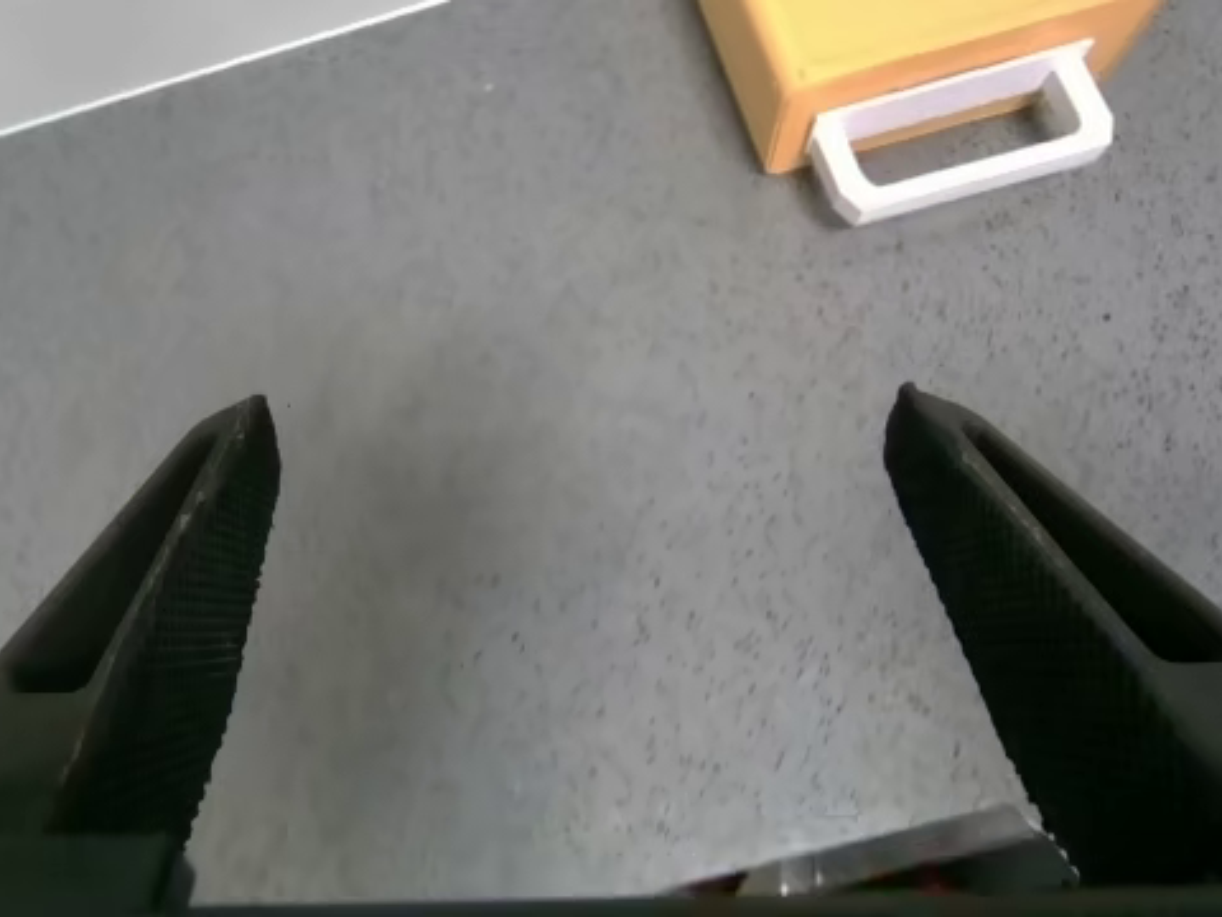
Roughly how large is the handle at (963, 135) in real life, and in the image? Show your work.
Actual size ≈ 15.2 cm
Edges: (819, 175), (1101, 98)
Apparent size = √((1101 - 819)² + (175 - 98)²) = 292 px
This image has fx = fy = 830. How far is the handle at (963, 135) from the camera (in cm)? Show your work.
Distance = focal length × actual size / apparent size = 830 × 15.2 / 292 = 43.2 cm
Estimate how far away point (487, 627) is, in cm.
43.2
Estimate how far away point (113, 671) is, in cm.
7.3
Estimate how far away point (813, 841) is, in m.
0.384
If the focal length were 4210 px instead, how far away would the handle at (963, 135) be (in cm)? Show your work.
Distance = focal length × actual size / apparent size = 4210 × 15.2 / 292 = 219.2 cm
